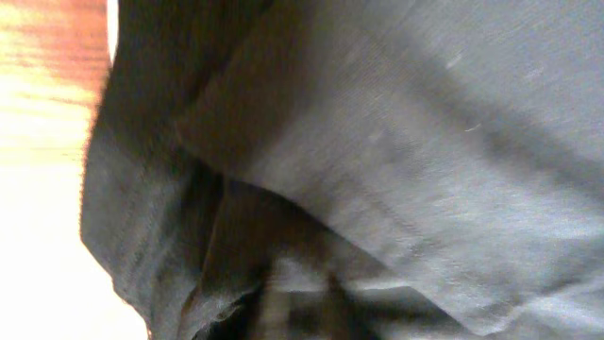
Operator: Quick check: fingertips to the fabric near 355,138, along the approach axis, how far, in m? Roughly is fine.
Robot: 0.02
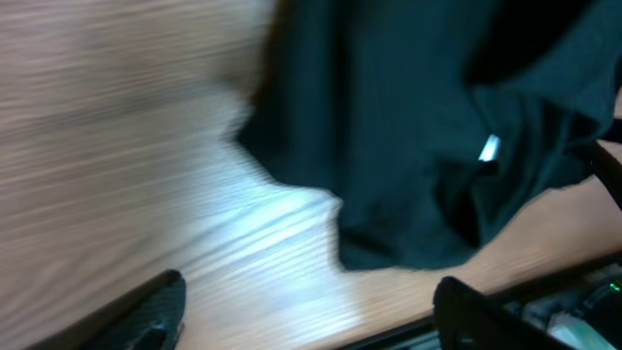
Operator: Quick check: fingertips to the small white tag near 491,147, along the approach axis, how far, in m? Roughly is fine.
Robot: 0.15
